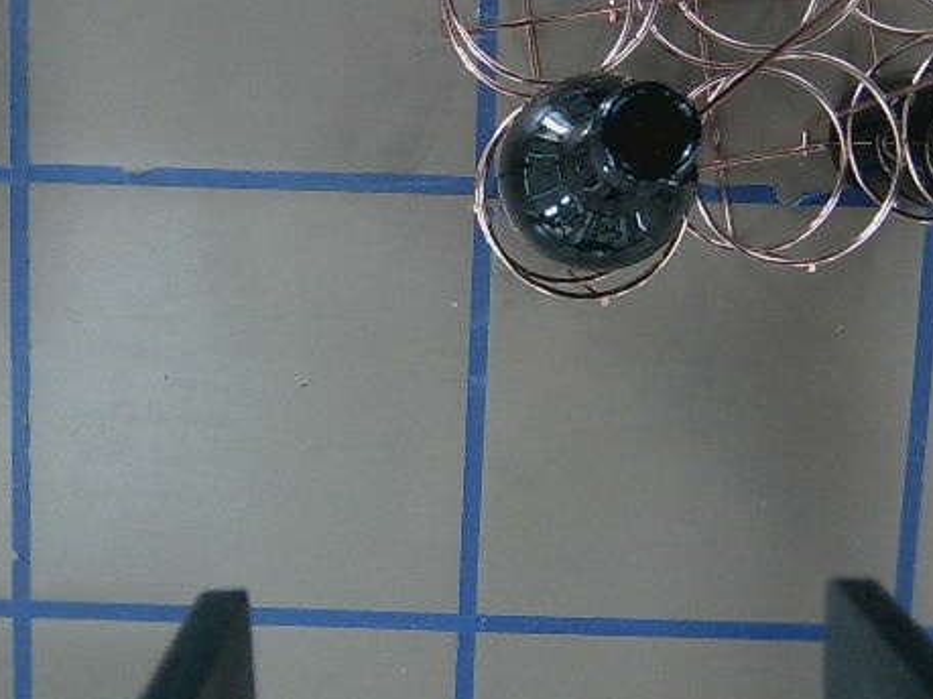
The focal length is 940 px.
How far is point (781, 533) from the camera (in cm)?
50.8
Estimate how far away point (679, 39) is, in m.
0.486
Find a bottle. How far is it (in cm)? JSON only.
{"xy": [600, 155], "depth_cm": 24.0}
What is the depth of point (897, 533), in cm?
50.8
